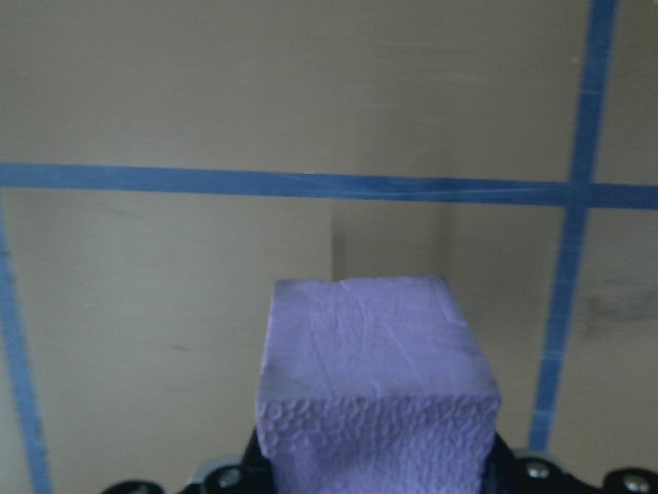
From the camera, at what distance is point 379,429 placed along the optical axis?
108 mm

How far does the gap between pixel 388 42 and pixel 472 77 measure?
0.123ft

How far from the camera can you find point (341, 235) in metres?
0.213

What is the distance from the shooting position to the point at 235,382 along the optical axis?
0.760 feet

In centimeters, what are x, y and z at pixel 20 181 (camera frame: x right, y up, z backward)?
(-13.8, 2.9, -20.9)

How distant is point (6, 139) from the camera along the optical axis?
205 millimetres

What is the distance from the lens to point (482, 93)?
197 mm

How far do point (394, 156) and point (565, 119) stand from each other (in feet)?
0.239

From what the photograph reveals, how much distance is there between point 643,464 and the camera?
0.239 m

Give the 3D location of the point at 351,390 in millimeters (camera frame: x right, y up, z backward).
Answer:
(4, -33, -107)

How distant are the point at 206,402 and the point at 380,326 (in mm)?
141

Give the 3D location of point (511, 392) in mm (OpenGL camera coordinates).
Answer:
(86, -71, -230)

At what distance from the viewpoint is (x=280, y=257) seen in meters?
0.216

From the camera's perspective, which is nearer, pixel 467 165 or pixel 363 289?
pixel 363 289

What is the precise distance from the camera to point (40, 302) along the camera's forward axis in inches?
8.79

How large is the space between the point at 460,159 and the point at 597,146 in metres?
0.058

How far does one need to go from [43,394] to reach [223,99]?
17.1cm

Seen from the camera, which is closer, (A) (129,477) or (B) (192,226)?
(B) (192,226)

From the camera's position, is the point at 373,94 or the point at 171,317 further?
the point at 171,317

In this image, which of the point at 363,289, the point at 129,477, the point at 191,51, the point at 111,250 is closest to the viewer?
the point at 363,289

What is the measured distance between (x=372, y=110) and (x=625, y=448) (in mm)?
208

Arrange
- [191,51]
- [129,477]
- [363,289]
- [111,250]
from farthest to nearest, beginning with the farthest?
1. [129,477]
2. [111,250]
3. [191,51]
4. [363,289]

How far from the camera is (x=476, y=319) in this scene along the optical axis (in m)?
0.221
